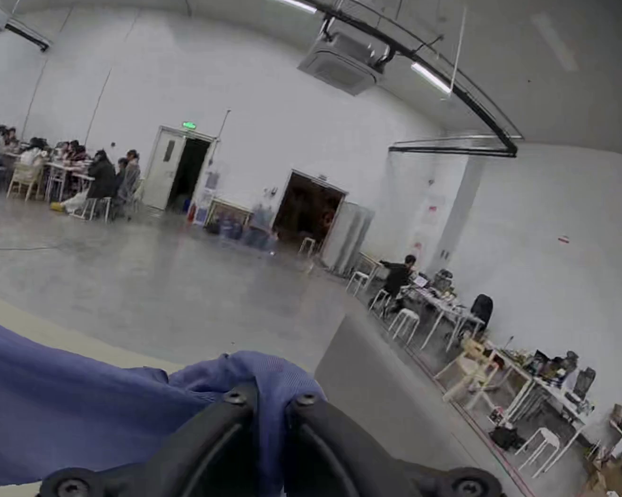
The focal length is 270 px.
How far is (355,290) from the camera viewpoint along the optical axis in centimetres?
590.6

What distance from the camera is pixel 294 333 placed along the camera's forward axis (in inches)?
118.66

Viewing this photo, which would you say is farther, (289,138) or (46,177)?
(289,138)

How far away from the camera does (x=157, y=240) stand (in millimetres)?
3914

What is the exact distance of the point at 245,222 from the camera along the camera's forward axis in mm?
6053

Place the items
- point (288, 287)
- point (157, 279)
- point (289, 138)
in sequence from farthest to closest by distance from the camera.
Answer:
1. point (289, 138)
2. point (288, 287)
3. point (157, 279)

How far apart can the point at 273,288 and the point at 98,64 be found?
6879 millimetres

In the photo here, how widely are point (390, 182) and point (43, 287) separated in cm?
766.3

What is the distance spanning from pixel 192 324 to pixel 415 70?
614.7cm

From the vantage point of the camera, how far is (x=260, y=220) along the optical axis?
6226mm

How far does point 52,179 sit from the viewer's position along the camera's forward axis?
319.1cm

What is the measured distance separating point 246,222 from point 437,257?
4982mm

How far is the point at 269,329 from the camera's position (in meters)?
2.838

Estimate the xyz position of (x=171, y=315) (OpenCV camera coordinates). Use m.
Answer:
(-1.310, 0.633, 2.252)

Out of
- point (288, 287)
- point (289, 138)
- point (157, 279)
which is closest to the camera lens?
point (157, 279)

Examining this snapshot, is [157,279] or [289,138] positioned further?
[289,138]

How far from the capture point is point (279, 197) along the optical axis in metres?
6.515

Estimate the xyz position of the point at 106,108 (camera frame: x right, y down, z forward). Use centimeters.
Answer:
(-470.6, -352.4, 457.5)

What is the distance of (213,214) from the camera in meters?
5.855

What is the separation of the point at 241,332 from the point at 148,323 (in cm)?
93.1

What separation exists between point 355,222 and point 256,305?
3.799 meters

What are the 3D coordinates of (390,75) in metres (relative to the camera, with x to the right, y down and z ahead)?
(2.069, -4.171, 5.571)

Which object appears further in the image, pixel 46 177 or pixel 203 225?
pixel 203 225
